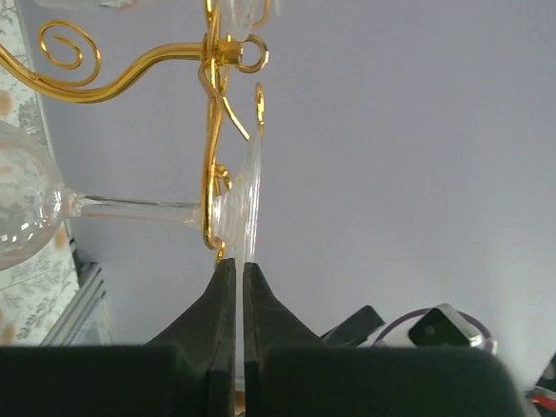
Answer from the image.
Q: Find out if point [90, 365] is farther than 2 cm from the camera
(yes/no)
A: Yes.
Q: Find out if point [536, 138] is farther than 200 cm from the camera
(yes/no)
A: No.
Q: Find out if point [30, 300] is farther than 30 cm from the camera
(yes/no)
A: Yes.
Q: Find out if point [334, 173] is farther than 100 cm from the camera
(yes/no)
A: No.
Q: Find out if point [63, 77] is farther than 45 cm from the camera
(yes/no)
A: Yes.
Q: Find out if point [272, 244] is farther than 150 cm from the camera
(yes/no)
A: No.
